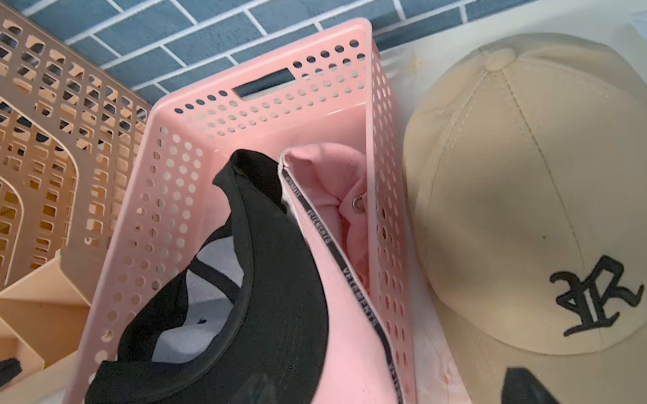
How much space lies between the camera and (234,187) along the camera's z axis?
0.241 m

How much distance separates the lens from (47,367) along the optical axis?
1.276 ft

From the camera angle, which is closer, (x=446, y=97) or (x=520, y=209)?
(x=520, y=209)

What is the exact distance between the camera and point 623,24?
0.902 ft

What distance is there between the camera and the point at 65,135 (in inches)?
16.86

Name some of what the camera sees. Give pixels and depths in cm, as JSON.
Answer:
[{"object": "beige cap", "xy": [553, 211], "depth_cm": 17.2}]

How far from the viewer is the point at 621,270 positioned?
0.541 ft

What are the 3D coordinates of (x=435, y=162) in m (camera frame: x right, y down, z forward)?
(0.069, -0.022, 0.208)

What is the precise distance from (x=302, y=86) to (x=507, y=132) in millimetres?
245

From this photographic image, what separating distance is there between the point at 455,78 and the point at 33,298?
43.1 centimetres

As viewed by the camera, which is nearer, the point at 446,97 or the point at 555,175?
the point at 555,175

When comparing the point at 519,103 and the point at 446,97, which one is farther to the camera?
the point at 446,97

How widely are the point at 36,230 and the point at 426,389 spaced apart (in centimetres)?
43.7

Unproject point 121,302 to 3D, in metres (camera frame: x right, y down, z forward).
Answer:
(-0.168, 0.079, 0.340)

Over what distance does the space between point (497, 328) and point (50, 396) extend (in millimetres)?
476

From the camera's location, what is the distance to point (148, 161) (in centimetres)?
38.5

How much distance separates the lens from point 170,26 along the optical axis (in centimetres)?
44.0

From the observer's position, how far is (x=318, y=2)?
0.388m
